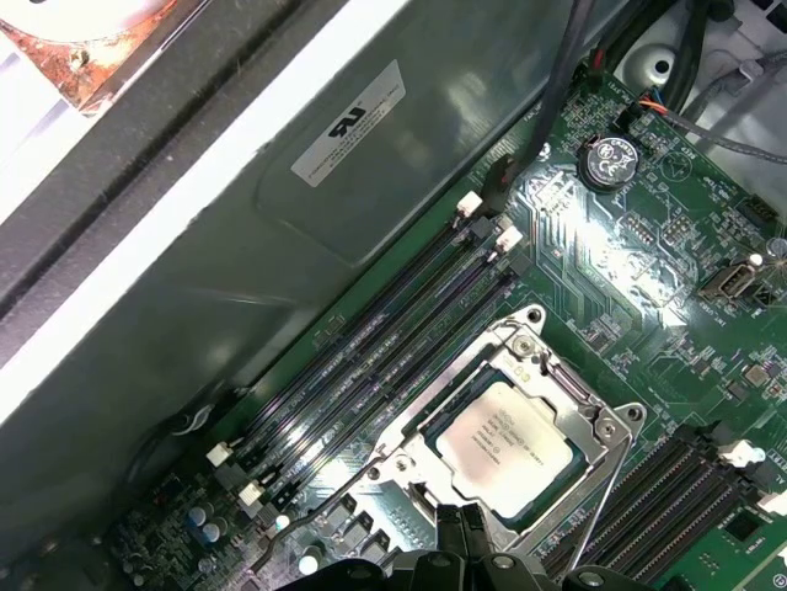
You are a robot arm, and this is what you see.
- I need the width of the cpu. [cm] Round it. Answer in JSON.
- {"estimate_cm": 4}
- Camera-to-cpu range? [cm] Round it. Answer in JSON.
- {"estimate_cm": 19}
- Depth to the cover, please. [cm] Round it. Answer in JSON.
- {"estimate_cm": 20}
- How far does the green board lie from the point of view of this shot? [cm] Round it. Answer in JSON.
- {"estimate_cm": 20}
